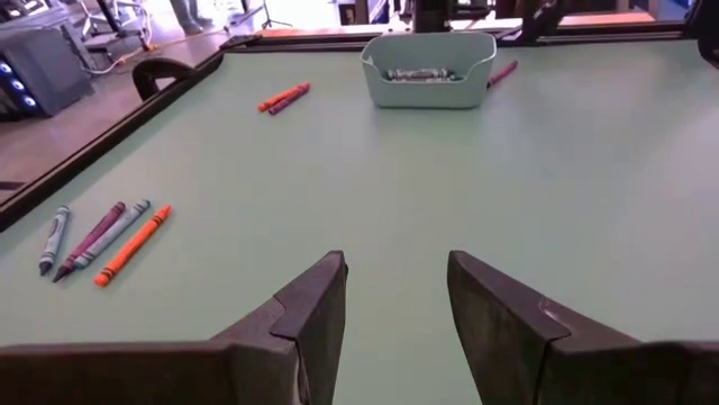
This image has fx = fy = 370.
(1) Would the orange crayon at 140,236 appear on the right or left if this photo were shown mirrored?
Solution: Right.
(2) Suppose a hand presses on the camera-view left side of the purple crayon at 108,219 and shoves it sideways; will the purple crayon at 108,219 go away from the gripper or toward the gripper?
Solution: Toward the gripper.
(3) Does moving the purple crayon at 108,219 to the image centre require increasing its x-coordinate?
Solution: Yes.
